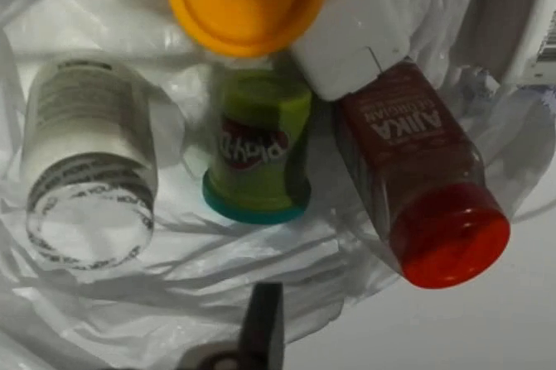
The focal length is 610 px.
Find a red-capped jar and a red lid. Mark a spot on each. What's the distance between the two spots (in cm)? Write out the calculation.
Red-capped jar: pixel (409, 152), depth ≈ 23.7 cm
Red lid: pixel (450, 233), depth ≈ 21.9 cm
Gap across the image ≈ 3.3 cm
Depth gap = 23.7 − 21.9 = 1.8 cm
Distance = √(gap across the image² + depth gap²) = √(3.3² + 1.8²) = 3.8 cm
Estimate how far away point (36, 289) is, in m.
0.268
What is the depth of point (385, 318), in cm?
44.5
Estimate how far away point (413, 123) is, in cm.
24.6
